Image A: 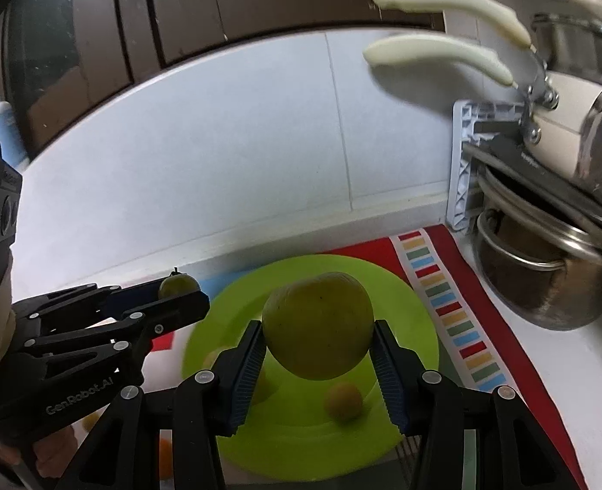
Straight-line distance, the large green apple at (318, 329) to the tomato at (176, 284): 4 in.
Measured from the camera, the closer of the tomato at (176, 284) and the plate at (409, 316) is the tomato.
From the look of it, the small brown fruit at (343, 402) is 6 in from the camera.
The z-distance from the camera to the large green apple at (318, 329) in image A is 4 in.
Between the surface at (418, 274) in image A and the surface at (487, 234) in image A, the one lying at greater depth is the surface at (418, 274) in image A.
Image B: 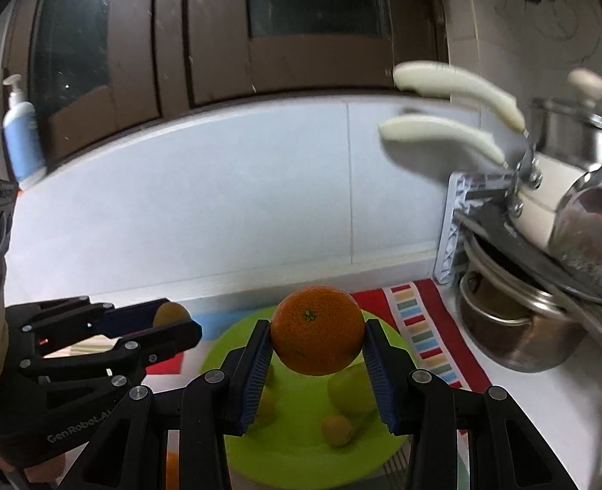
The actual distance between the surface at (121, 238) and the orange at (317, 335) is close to 12 in.
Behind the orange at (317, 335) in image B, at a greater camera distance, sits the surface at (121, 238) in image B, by 7 in.
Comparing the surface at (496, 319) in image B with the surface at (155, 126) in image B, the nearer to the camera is the surface at (496, 319) in image B.
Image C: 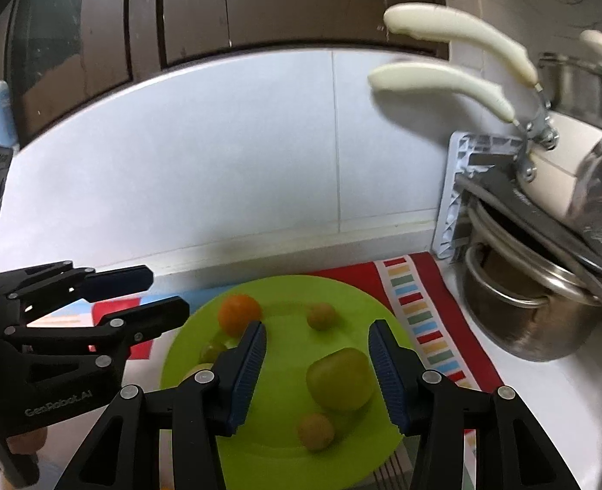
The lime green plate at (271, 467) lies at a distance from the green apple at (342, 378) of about 3 in.
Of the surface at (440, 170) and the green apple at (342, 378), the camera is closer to the green apple at (342, 378).
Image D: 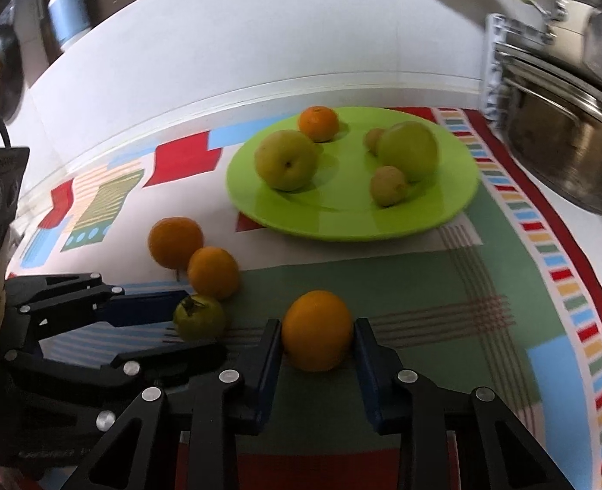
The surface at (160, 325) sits 6 in from the camera.
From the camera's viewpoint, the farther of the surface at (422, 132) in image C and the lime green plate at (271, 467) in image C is the surface at (422, 132) in image C.
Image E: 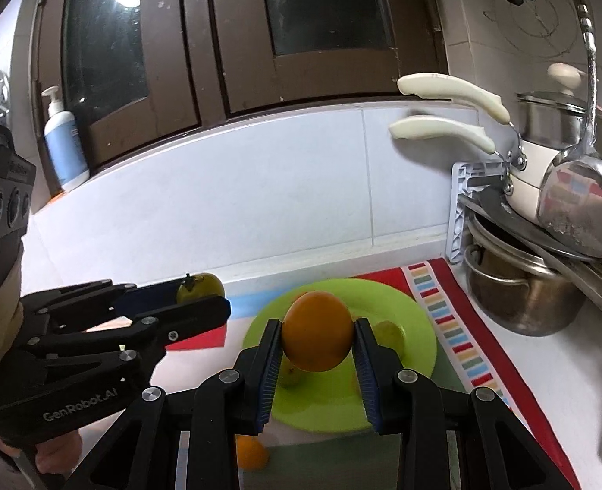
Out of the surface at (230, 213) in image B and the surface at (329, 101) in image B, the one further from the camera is the surface at (230, 213) in image B.
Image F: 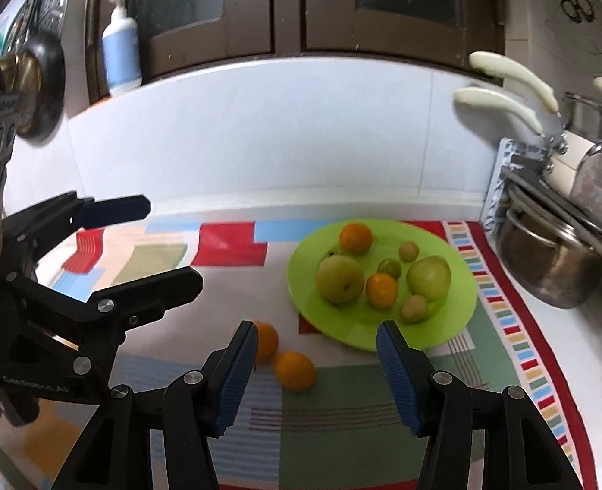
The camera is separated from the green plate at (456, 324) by 9 in.
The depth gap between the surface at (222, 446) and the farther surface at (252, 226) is 9 in.
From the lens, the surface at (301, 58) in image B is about 11 in away.
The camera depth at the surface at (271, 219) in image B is 12 in.
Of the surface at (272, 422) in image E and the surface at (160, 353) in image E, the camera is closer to the surface at (160, 353) in image E.
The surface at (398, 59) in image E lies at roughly 12 in from the camera.
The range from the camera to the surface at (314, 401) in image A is 7 in.
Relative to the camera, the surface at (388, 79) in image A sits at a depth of 9 in.
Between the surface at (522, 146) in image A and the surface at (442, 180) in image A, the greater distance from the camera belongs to the surface at (442, 180) in image A.
